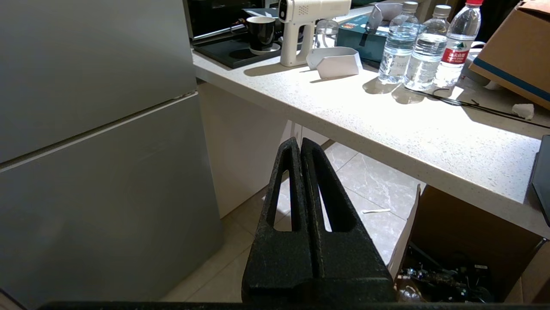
Rotate the picture 90 degrees clockwise: which edge, bottom or top, is the brown cardboard box at 455,228 now closer to?
Answer: bottom
In a horizontally flipped print of this photo, which half, left or right, should you tell a friend to check for the brown cardboard box at 455,228?
Answer: left
